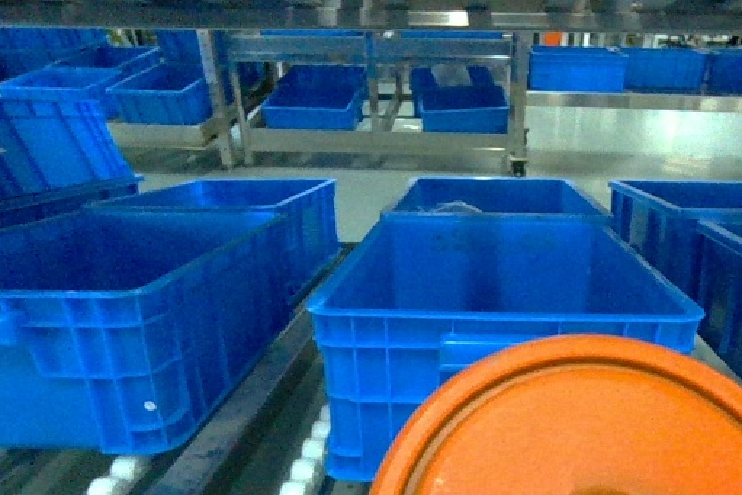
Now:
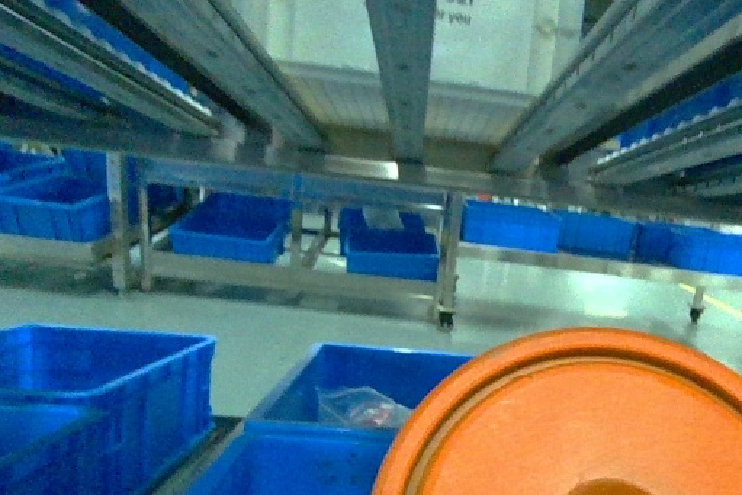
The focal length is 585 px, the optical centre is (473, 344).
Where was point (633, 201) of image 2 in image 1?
[675, 22]
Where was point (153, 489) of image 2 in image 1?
[313, 284]
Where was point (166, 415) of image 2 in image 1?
[312, 234]
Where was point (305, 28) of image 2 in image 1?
out of view
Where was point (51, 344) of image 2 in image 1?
[216, 194]
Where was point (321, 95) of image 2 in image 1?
out of view
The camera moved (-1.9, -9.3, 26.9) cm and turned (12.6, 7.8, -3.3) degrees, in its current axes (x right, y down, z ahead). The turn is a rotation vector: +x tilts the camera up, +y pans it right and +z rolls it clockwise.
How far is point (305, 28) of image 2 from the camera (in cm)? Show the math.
Match in image 1: out of view, so can't triangulate
Depth ≈ 62.2 cm
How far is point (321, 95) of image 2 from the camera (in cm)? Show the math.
Match in image 1: out of view, so can't triangulate
Depth ≈ 69.8 cm
